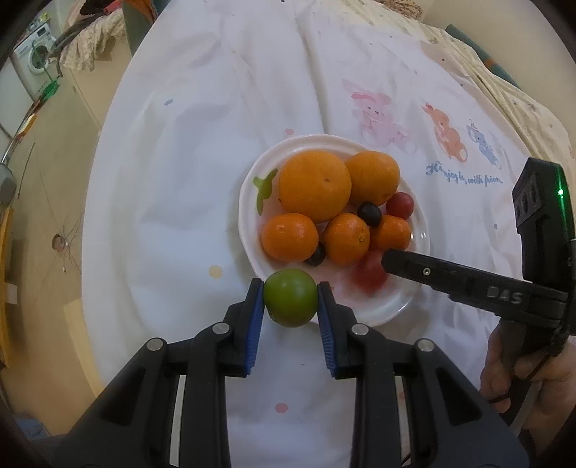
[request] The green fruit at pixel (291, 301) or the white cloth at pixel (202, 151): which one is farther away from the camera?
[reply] white cloth
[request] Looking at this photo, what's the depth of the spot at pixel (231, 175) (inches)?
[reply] 7.5
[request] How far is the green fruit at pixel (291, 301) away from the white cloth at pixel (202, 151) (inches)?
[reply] 6.1
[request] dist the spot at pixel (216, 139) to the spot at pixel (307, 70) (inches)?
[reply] 8.1
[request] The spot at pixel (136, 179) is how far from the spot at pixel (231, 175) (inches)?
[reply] 3.5
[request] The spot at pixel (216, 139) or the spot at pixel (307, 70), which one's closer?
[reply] spot at pixel (216, 139)
